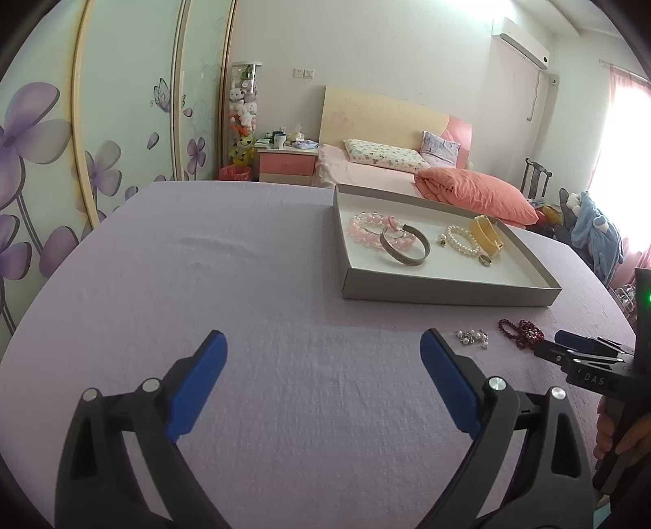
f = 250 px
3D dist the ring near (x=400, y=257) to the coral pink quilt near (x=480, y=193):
1.15m.
